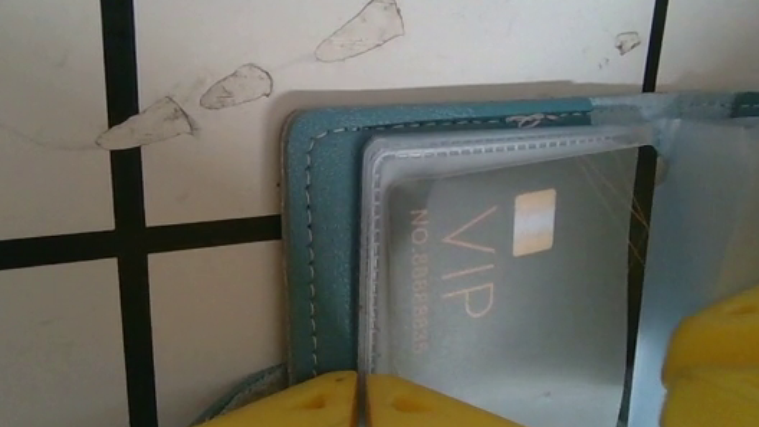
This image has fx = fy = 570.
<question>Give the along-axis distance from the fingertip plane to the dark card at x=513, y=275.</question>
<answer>0.013 meters</answer>
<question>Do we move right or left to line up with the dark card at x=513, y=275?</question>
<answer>Right</answer>
